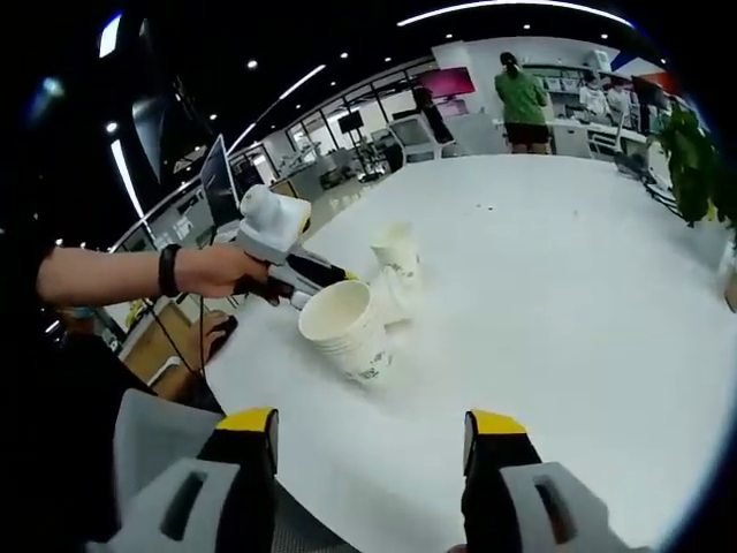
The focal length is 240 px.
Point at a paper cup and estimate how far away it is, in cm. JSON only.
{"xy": [393, 244], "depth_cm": 32.0}
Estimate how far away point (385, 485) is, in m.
0.170
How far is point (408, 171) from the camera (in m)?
0.985
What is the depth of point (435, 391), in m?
0.229
